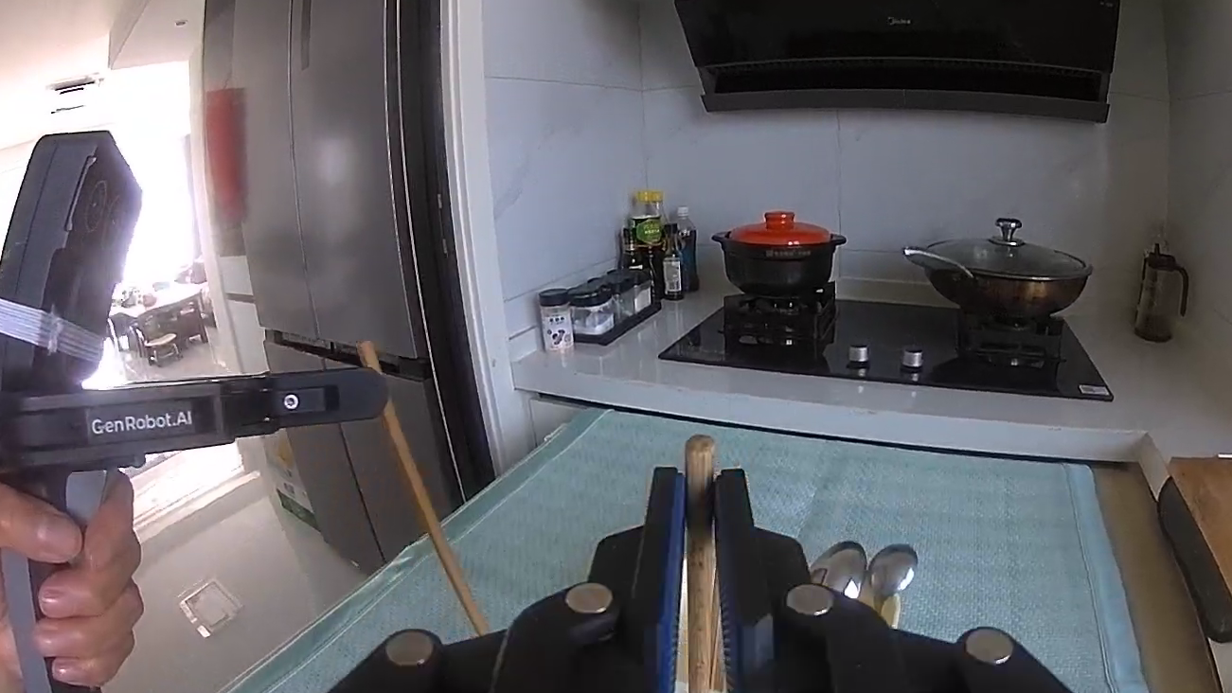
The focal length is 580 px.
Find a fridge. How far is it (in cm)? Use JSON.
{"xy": [333, 125], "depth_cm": 97.2}
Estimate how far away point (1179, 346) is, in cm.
87.3
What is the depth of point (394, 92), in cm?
87.0
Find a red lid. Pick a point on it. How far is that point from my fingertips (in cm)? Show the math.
Where the fingertips would meet: at (700, 490), depth ≈ 12.9 cm
Red lid: at (776, 232), depth ≈ 103.4 cm
Ahead = object depth - fingertip depth = 103.4 - 12.9 = 90.5 cm
Right of the fingertips ≈ 14.3 cm
Down from the fingertips ≈ -21.2 cm
Total distance = sqrt(ahead^2 + right^2 + down^2) = sqrt(90.5^2 + 14.3^2 + (-21.2)^2) = 94.0 cm
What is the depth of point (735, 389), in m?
0.86
